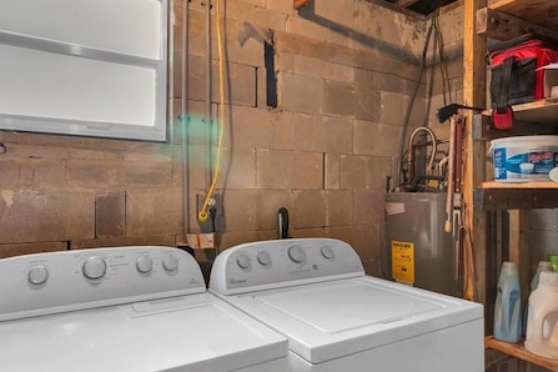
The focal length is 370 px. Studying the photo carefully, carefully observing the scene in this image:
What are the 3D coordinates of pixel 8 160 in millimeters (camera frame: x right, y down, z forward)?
(-926, -87, 1232)

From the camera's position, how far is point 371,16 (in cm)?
212

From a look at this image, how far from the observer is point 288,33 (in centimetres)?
183

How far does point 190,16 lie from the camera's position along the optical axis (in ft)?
5.18

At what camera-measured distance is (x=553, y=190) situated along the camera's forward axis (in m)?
1.64

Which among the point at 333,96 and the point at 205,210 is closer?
the point at 205,210

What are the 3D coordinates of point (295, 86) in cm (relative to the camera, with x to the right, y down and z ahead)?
(8, -49, 185)

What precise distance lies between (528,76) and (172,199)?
1.41 meters

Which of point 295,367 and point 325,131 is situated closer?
point 295,367

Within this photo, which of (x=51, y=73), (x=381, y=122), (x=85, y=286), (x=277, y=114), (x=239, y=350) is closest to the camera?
(x=239, y=350)

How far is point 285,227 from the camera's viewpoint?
1700 millimetres

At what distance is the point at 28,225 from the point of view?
125cm

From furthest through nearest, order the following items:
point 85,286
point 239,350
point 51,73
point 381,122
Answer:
1. point 381,122
2. point 51,73
3. point 85,286
4. point 239,350

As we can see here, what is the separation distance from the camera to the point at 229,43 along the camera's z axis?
167cm

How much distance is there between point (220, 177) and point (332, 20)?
1.04 meters

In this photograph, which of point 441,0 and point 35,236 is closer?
point 35,236

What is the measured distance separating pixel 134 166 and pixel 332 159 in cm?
98

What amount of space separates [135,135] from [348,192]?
1.10m

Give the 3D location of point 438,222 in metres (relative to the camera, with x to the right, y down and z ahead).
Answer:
(0.74, 0.17, 1.78)

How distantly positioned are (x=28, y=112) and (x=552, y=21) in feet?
6.57

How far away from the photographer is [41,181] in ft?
4.21

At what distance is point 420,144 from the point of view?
2.23 m

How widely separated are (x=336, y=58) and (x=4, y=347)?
1.81 metres
